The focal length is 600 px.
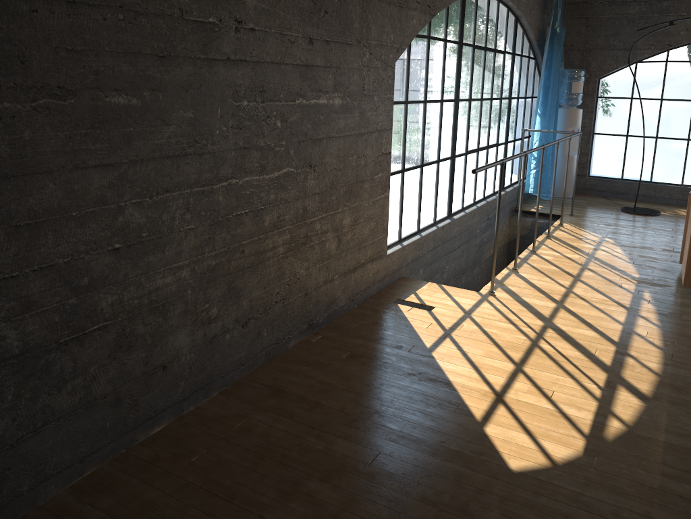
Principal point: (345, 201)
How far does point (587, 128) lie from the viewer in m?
7.06

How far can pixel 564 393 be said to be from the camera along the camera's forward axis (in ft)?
8.26

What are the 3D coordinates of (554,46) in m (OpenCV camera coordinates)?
(2.22, -1.64, 6.34)

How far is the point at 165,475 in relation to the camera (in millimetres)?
1931

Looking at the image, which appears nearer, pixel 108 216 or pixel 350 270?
pixel 108 216

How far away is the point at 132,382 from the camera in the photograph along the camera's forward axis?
2.04 m

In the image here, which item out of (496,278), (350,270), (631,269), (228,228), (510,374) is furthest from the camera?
(631,269)

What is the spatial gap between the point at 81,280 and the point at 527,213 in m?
5.40

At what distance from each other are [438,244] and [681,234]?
2.46 metres

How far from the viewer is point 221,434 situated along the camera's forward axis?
2.16 m

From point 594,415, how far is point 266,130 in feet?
5.75

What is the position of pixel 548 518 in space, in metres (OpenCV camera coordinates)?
(0.61, 0.95, 1.79)

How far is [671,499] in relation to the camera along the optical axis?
1.88 metres

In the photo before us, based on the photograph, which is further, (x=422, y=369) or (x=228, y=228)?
(x=422, y=369)

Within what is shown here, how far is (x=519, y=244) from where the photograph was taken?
629 centimetres

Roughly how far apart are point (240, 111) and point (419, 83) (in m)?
28.0

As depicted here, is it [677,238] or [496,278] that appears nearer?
[496,278]

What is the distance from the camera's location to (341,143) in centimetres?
307

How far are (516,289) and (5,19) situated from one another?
3.16 meters

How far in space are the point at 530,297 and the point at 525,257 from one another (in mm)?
906

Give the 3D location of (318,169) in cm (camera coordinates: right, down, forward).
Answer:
(-13, -16, 290)

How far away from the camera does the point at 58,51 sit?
65.3 inches

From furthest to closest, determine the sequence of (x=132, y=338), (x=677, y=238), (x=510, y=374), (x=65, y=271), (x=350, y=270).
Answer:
1. (x=677, y=238)
2. (x=350, y=270)
3. (x=510, y=374)
4. (x=132, y=338)
5. (x=65, y=271)
